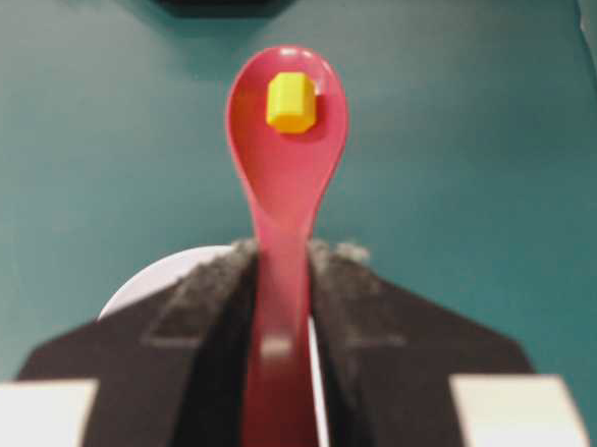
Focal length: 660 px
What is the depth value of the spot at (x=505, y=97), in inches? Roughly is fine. Looks like 23 in.
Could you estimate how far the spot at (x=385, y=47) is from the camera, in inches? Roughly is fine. 24 in from the camera.
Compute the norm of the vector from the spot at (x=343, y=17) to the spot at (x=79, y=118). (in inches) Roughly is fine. Roughly 10 in.
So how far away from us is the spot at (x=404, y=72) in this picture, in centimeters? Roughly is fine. 59 cm from the camera.
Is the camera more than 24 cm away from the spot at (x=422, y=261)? yes
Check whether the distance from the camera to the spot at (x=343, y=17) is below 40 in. yes
